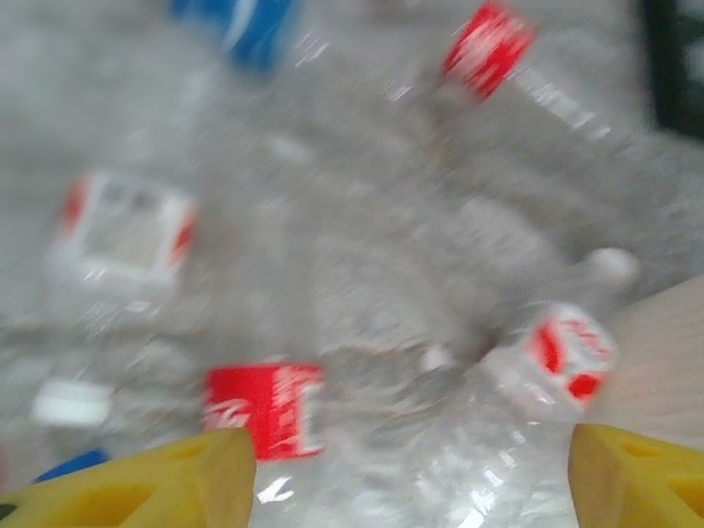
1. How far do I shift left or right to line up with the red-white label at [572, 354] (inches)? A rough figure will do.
4 in to the right or so.
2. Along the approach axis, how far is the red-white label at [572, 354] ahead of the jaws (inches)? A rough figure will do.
About 7 in, forward only.
